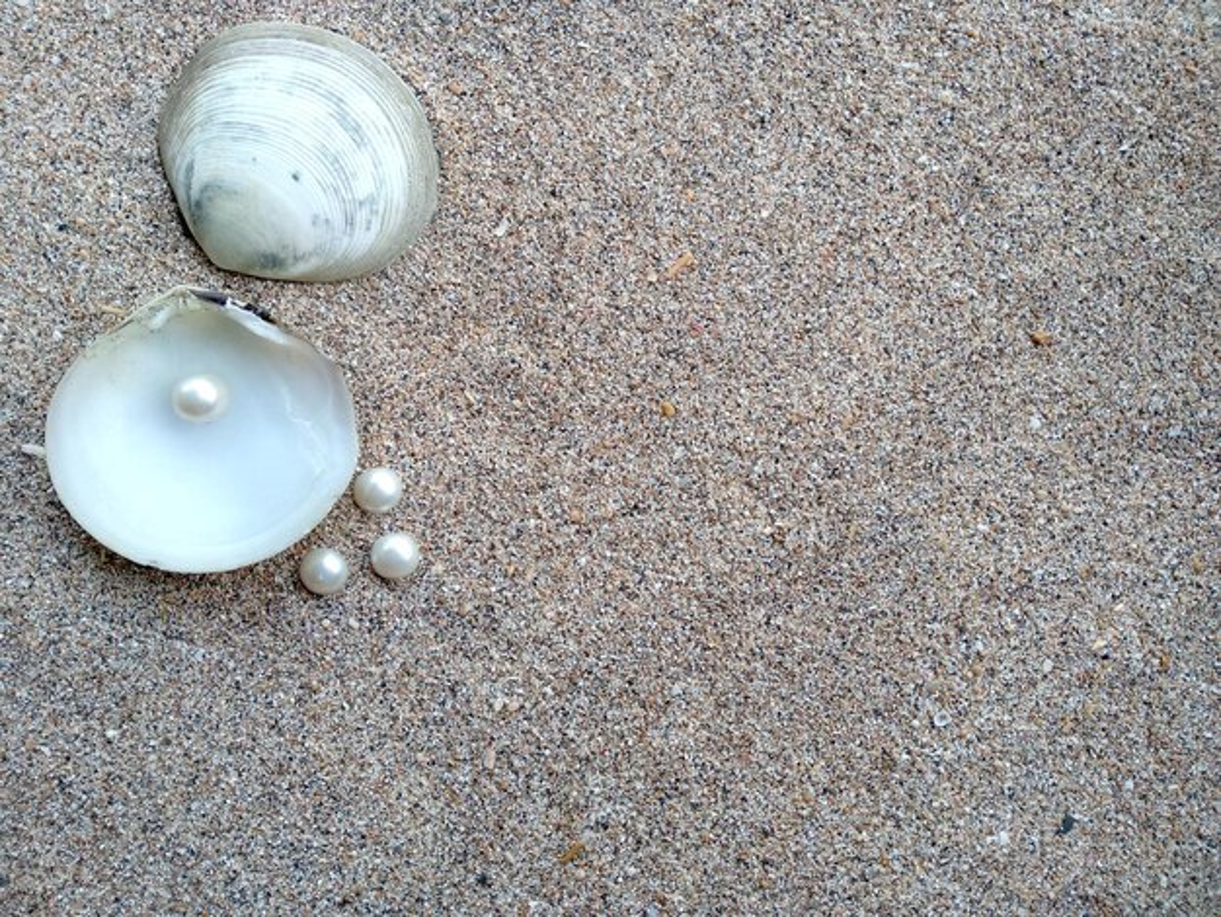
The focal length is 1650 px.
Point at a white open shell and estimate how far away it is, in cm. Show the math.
Location: (199, 459)
Endpoints: (47, 439), (355, 436)
Apparent size = √((355 - 47)² + (439 - 436)²) = 308 px
True size ≈ 5.2 cm
Depth = focal length × true size / apparent size = 1650 × 5.2 / 308 = 27.9 cm
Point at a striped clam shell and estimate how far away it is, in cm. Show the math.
Location: (297, 155)
Endpoints: (176, 82), (422, 229)
Apparent size = √((422 - 176)² + (229 - 82)²) = 287 px
True size ≈ 4.8 cm
Depth = focal length × true size / apparent size = 1650 × 4.8 / 287 = 27.6 cm
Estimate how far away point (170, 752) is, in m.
0.283
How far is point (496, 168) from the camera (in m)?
0.292
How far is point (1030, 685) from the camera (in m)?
0.298
